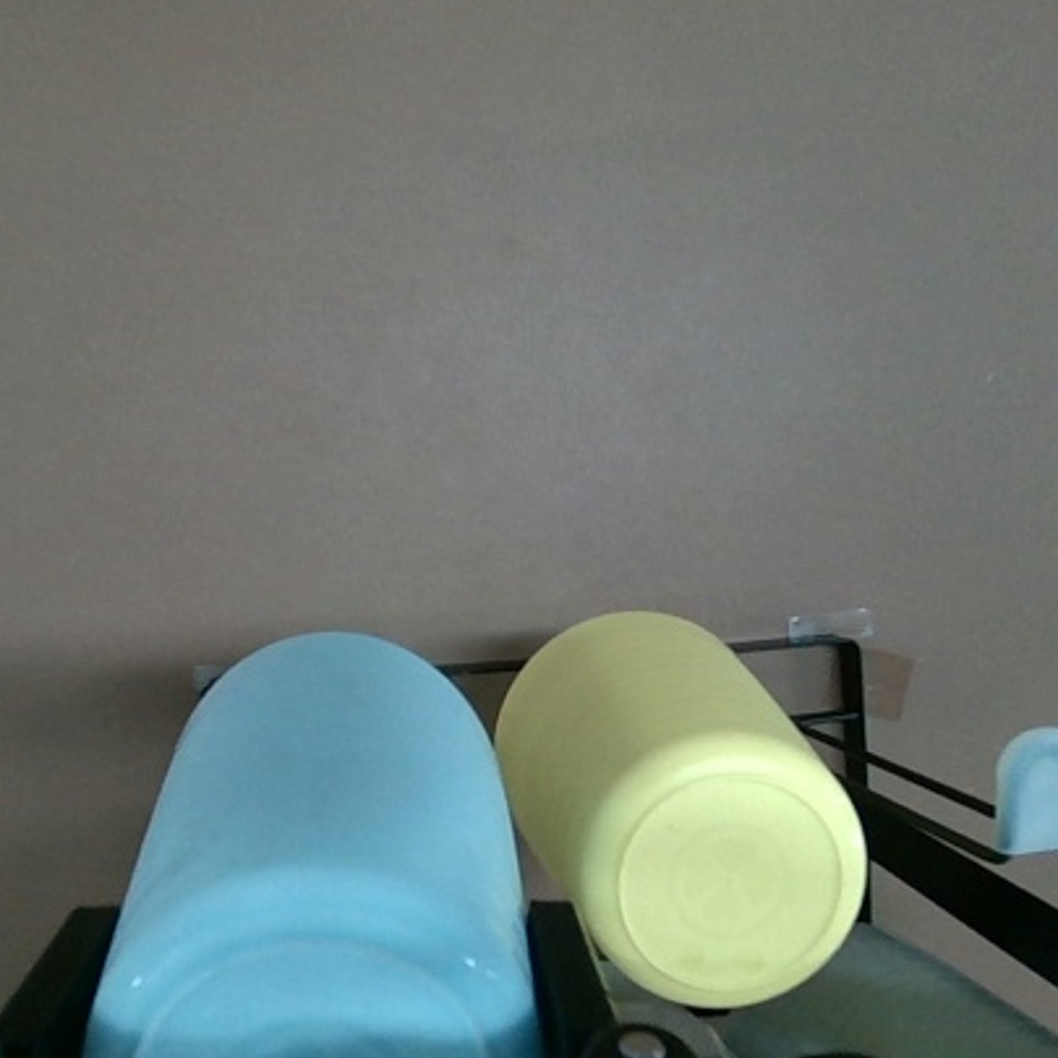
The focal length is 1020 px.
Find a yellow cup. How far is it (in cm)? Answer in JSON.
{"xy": [675, 800], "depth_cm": 19.5}
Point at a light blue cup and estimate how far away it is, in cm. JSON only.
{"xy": [314, 1009], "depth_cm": 11.6}
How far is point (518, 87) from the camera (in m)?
0.345
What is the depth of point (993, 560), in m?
0.364
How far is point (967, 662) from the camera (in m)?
0.366
